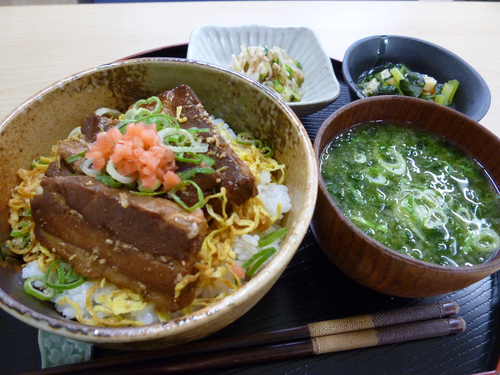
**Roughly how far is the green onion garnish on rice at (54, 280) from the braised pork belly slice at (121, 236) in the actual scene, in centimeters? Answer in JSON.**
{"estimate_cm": 4.0}

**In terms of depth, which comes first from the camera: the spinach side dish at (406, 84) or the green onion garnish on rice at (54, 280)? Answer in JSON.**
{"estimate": "green onion garnish on rice"}

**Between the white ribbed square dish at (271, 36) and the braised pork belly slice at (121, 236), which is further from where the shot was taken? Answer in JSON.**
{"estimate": "white ribbed square dish"}

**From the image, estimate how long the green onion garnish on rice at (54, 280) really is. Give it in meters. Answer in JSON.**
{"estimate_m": 0.024}

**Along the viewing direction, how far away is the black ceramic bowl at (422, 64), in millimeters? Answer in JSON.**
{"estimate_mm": 266}

